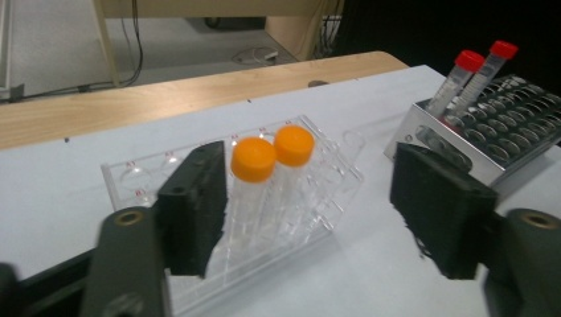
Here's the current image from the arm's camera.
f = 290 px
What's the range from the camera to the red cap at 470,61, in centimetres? About 25.2 centimetres from the camera.
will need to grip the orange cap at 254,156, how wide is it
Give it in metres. Somewhere near 0.020 metres.
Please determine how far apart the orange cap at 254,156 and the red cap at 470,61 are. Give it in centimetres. It's about 23.2 centimetres.
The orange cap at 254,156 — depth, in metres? It's about 0.132 metres away.
